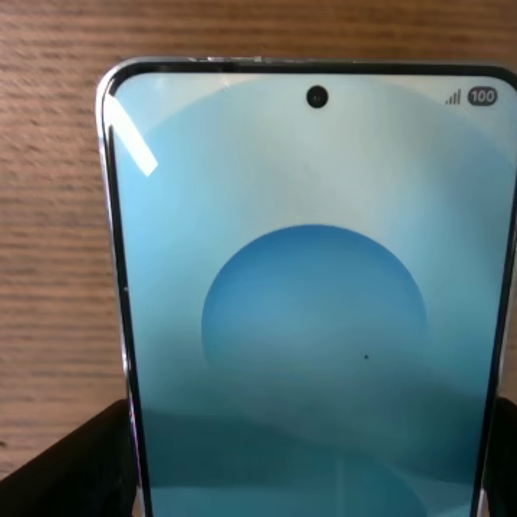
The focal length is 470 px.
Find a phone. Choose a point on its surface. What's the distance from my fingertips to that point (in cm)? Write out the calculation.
Where the fingertips would meet: pixel (307, 425), depth ≈ 9.5 cm
Phone: pixel (316, 180), depth ≈ 7.3 cm
Forward = object depth - fingertip depth = 7.3 - 9.5 = -2.2 cm
Right of the fingertips ≈ 0.2 cm
Down from the fingertips ≈ -4.6 cm
Total distance = √(forward² + right² + down²) = √((-2.2)² + 0.2² + (-4.6)²) = 5.1 cm
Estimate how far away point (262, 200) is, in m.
0.074
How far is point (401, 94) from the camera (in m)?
0.070
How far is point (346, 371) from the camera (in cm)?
8.3
